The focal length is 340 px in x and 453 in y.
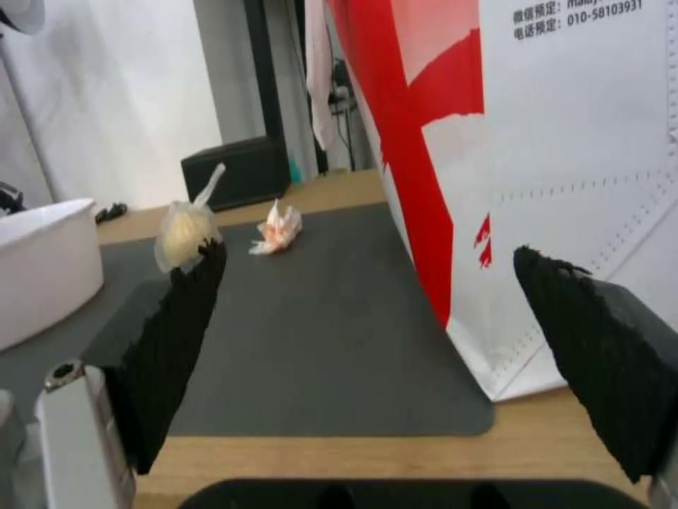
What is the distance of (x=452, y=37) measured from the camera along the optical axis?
18.2 centimetres

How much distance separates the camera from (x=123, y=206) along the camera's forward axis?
0.95 m

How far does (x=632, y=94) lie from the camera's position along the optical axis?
0.17 metres

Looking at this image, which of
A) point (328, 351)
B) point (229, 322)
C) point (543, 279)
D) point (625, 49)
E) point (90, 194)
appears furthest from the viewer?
point (90, 194)

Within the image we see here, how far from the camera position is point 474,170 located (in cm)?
19.2

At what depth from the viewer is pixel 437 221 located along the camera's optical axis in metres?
0.22

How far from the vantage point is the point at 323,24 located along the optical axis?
245 millimetres

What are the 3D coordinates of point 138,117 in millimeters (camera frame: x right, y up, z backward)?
(-520, 265, -883)

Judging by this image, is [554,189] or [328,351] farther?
[328,351]

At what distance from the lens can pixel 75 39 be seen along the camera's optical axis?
0.85 metres

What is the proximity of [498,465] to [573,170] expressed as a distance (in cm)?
12.7

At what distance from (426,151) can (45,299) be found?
452 mm

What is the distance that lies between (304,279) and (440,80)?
259mm

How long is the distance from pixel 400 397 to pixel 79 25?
3.395ft

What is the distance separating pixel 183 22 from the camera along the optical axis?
2.611 feet

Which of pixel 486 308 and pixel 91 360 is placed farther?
pixel 486 308

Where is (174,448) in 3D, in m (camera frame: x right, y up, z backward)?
(-0.117, -0.103, -0.243)

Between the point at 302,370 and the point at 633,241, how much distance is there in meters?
0.23

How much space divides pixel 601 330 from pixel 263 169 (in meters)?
0.68

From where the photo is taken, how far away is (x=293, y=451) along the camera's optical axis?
8.83 inches

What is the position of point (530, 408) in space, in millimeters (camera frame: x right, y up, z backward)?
(120, -72, -214)

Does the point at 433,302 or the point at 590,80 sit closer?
the point at 590,80

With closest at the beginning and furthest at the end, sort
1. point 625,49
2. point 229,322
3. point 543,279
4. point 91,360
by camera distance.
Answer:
point 91,360
point 543,279
point 625,49
point 229,322
